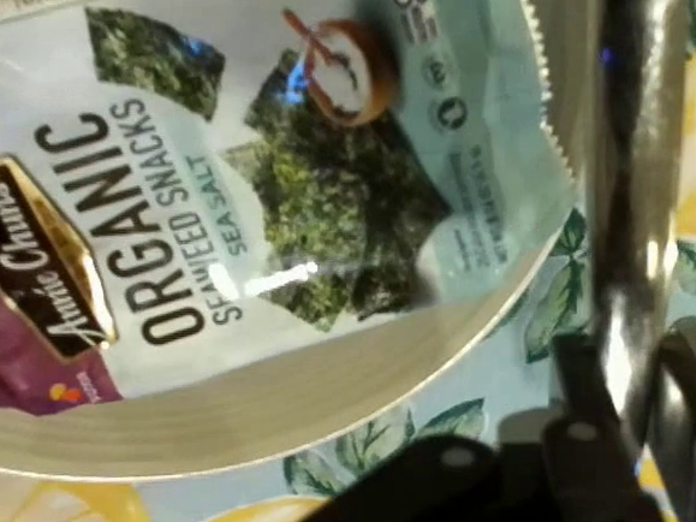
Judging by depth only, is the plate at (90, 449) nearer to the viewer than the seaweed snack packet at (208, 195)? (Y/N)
N.
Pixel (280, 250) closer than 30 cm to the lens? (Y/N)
Y.
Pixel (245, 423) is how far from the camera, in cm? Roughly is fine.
Roughly 25 cm.
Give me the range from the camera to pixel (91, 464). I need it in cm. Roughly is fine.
Roughly 24 cm.
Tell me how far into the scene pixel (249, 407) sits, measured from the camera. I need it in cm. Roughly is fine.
Roughly 25 cm.
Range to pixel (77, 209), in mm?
Roughly 184 mm.
